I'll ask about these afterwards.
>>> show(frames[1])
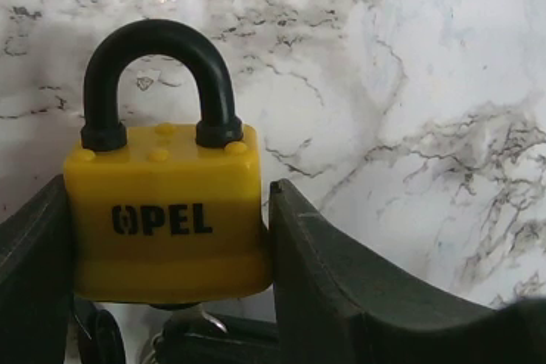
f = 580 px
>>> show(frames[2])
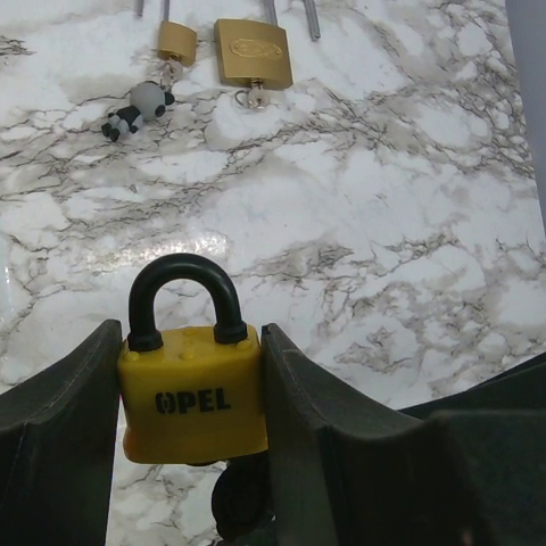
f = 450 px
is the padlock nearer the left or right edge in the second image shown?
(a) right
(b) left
(b)
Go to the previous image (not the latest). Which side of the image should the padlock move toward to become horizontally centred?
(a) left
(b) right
(b)
